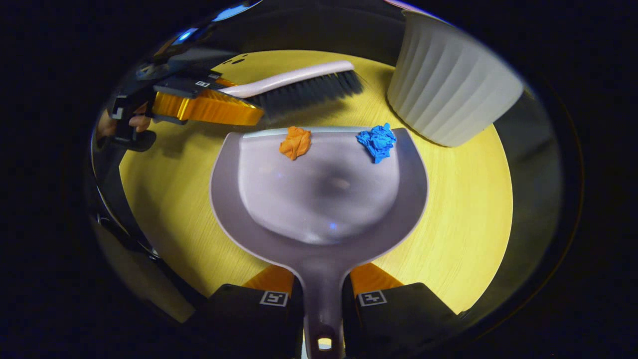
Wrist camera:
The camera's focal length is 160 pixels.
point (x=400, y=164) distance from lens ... 16 cm.
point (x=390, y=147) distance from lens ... 16 cm.
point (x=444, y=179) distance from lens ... 18 cm.
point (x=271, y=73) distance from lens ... 29 cm.
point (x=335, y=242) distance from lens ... 14 cm.
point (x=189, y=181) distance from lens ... 19 cm.
